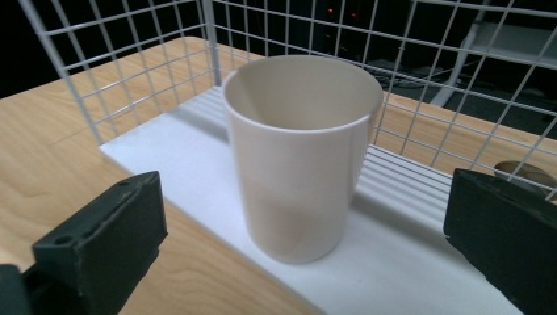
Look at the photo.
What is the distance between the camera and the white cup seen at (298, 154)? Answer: About 0.110 m.
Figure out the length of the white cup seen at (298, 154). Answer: About 0.118 m.
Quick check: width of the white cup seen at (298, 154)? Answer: About 0.060 m.
